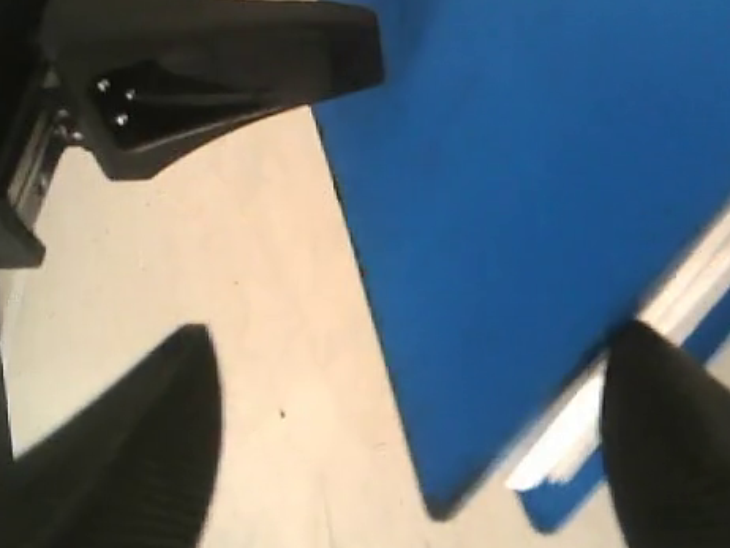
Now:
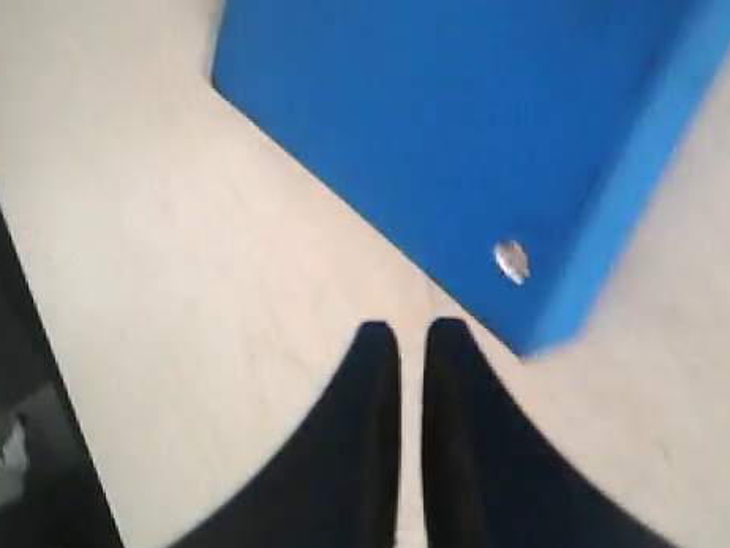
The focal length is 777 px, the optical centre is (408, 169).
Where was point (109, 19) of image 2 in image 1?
[121, 269]
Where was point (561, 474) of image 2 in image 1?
on the gripper
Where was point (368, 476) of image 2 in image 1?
on the gripper
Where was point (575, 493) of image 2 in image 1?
on the gripper
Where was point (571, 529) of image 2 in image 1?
on the gripper
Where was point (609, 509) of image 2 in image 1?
on the gripper
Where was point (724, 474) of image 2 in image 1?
out of view
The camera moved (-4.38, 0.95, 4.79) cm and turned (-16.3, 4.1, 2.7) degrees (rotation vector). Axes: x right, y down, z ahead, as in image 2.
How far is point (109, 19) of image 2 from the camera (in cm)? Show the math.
Match in image 1: (121, 269)
Lens distortion: small
With the camera's turn undone = (121, 269) rotated by (16.3, -4.1, -2.7) degrees = (55, 61)
Shift in x = 55 - 109 = -54 px
Pixels from centre = 55 - 408 = -353 px
Depth = (focal length * move right - pixels from centre * move ahead) / shift = (777 * (-4.38) - (-353) * 4.79) / (-54) = (-3403.26 - (-1690.87)) / (-54) = -1712.39 / (-54) = 31.7 cm
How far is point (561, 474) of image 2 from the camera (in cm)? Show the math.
Match in image 1: it moves with the camera, so can't triangulate
Depth by eye: about 7.6 cm
